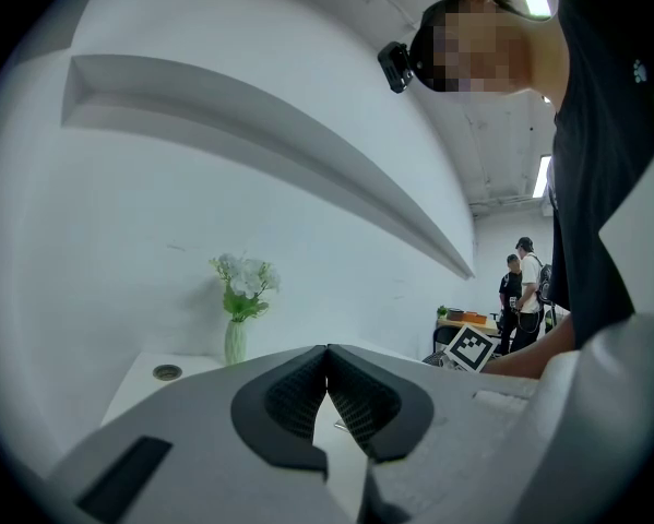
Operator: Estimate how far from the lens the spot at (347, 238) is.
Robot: 71.6 centimetres
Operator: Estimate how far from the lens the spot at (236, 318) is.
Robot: 36.2 centimetres
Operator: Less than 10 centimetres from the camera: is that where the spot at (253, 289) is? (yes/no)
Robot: no
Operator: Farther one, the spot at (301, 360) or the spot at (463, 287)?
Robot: the spot at (463, 287)
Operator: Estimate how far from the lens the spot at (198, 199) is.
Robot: 37.5 centimetres
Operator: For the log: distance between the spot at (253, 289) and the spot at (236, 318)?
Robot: 12.2 centimetres
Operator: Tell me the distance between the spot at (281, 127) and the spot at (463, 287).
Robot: 366.8 centimetres
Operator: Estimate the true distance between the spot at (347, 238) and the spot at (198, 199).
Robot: 56.9 centimetres
